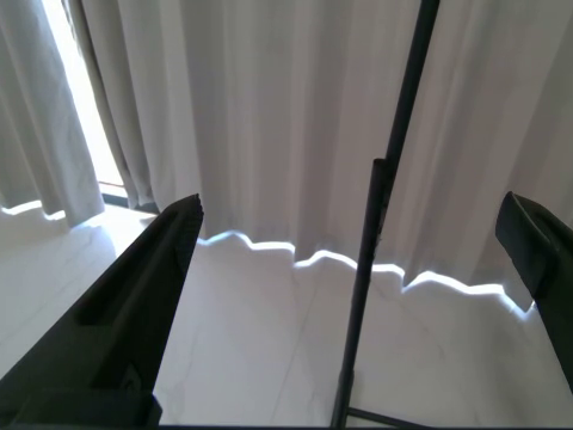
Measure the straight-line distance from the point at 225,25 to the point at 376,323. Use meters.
distance from the point at 225,25 to the point at 376,323 is roughly 1.041m
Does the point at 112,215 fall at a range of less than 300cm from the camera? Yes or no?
yes
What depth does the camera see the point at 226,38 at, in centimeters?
The distance from the camera to the point at 226,38 is 118.5cm.
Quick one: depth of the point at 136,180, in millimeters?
The estimated depth of the point at 136,180 from the camera is 1577mm.
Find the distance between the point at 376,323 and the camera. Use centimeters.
The camera is separated from the point at 376,323 by 126.6cm.
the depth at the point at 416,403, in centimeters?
In this image, the depth of the point at 416,403 is roughly 103.2cm.
